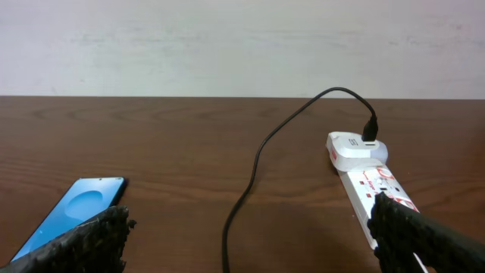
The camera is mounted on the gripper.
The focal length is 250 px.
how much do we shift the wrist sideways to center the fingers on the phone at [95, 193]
7.8 inches to the left to line up with the phone at [95, 193].
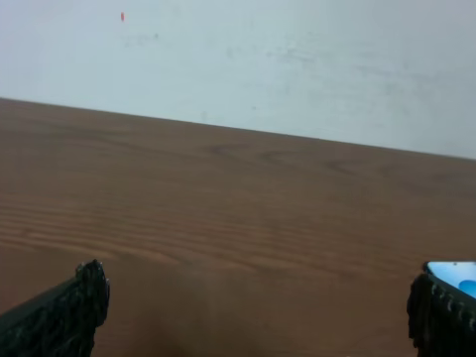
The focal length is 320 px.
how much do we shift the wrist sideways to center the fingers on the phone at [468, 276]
8.9 inches to the right to line up with the phone at [468, 276].
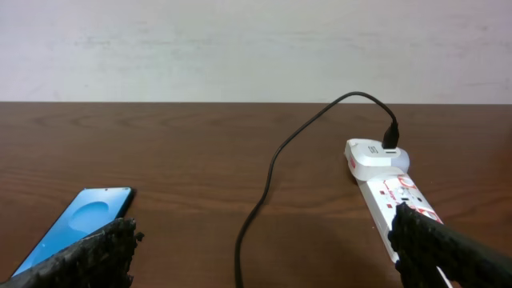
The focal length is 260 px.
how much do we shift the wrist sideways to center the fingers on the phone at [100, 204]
7.8 inches to the left to line up with the phone at [100, 204].
